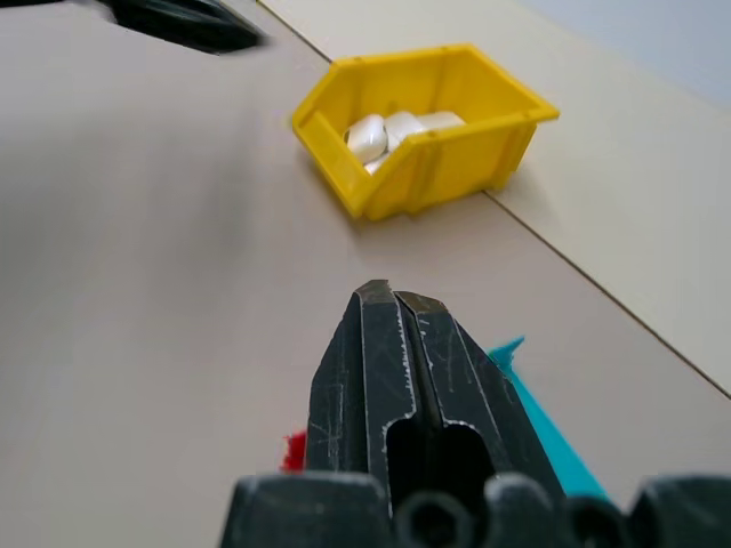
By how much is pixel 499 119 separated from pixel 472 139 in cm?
2.9

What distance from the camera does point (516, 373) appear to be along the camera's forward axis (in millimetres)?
268

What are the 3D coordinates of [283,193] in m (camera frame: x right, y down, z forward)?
(-0.056, -0.059, 0.341)

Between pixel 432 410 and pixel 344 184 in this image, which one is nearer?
pixel 432 410

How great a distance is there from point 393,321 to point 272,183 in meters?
0.295

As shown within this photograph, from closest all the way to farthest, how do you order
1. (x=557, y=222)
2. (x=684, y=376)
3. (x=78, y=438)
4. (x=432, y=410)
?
(x=432, y=410)
(x=78, y=438)
(x=684, y=376)
(x=557, y=222)

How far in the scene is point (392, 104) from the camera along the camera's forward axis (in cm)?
38.5

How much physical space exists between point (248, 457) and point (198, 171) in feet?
0.720

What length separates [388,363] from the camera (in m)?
0.064

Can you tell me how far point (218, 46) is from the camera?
249 mm

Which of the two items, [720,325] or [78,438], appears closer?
[78,438]

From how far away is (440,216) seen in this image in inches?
13.70

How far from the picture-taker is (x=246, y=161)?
359 millimetres

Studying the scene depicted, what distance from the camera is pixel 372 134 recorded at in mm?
349

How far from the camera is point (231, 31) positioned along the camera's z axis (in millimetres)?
244

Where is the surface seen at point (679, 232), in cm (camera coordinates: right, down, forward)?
(28.4, -3.5, 39.4)

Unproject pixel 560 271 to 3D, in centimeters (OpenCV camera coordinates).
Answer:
(14.9, -0.1, 33.2)

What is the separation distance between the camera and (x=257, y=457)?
220 millimetres

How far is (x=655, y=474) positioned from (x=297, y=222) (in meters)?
0.265

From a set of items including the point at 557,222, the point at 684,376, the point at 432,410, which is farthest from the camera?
the point at 557,222

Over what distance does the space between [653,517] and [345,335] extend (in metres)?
0.044

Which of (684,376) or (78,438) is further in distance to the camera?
(684,376)

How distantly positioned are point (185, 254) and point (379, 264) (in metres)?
0.128
